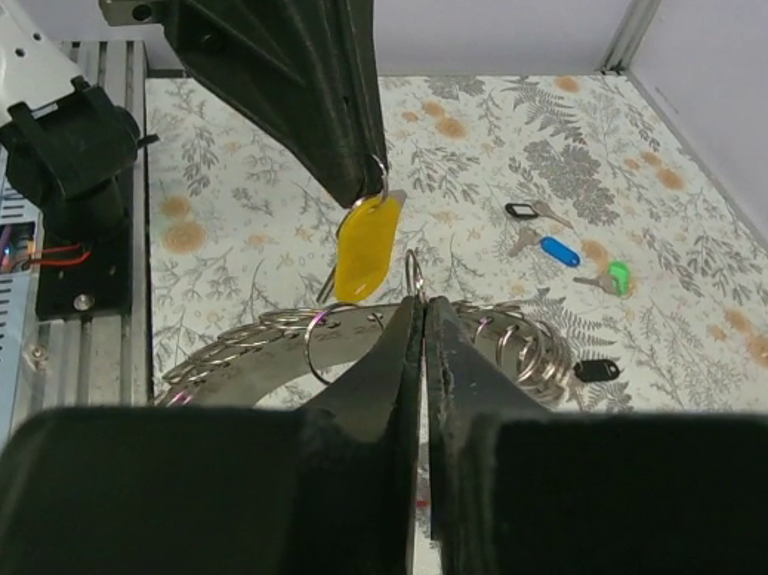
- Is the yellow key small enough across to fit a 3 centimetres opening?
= Yes
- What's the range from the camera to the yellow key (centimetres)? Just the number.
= 17.8
